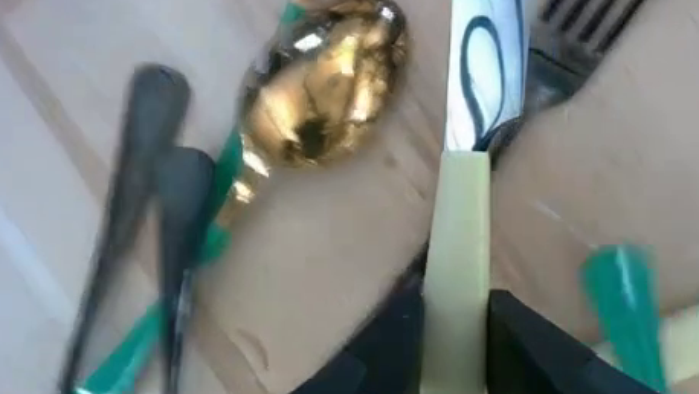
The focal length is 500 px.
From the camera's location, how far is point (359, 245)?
17.6 centimetres

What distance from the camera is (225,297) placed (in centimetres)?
18.7

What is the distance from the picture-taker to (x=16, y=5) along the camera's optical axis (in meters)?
0.194

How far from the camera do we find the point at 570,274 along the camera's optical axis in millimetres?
162

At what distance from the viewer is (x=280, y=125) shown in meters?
0.163

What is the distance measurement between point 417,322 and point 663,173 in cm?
12.0

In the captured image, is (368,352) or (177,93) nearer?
(368,352)

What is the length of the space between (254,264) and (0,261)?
0.101 m

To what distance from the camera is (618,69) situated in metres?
0.155

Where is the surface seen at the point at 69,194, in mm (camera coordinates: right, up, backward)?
(-103, 0, -196)

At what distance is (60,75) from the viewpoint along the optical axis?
0.193 meters

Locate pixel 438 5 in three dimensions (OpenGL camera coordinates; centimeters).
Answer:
(3.0, 6.3, -16.5)

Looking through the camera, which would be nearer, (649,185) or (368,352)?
(368,352)

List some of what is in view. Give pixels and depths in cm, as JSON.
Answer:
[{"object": "cream-handled knife", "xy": [460, 242], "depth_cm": 10.2}]

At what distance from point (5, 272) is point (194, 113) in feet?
0.326

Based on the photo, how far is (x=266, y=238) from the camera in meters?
0.182

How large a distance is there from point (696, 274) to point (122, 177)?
0.673ft
